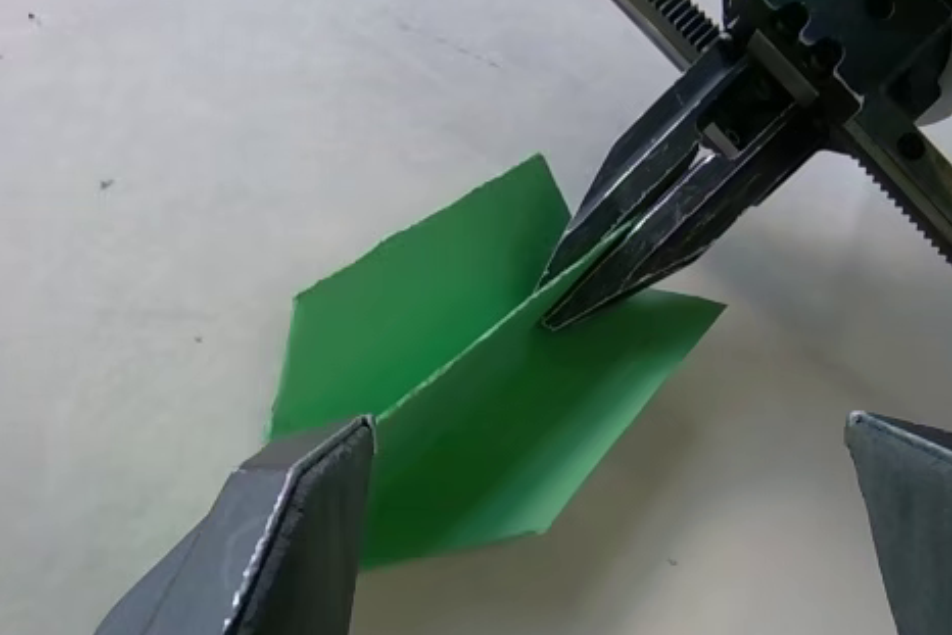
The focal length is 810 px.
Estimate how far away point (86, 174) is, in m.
0.186
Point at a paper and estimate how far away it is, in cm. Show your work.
Location: (499, 413)
Edge pixels: (341, 271), (588, 473)
Size in pixels = sqrt((588 - 341)**2 + (473 - 271)**2) = 319 px
Actual size ~ 7.1 cm
Distance = focal length * actual size / size in pixels = 810 * 7.1 / 319 = 18.0 cm
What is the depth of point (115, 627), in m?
0.063
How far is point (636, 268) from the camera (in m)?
0.178
